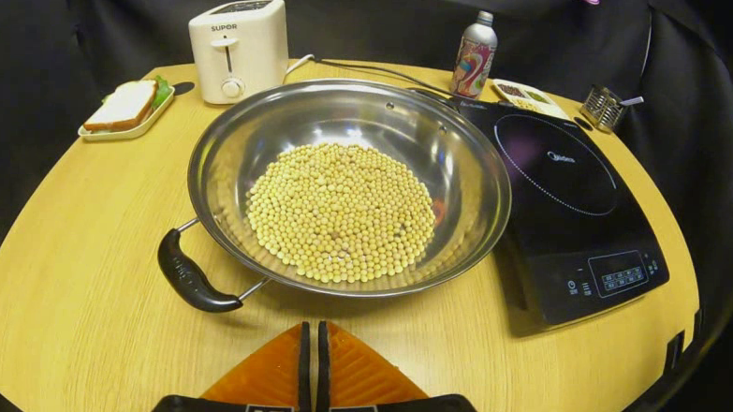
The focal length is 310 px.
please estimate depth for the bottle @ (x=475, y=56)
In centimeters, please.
42.9 centimeters

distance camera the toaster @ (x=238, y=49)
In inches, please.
12.6 inches

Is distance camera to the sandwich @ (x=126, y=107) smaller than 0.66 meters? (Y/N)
Y

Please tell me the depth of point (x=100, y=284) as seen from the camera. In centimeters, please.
18.4 centimeters

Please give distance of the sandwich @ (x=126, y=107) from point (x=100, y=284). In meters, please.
0.302 meters

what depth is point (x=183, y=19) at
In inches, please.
18.4 inches

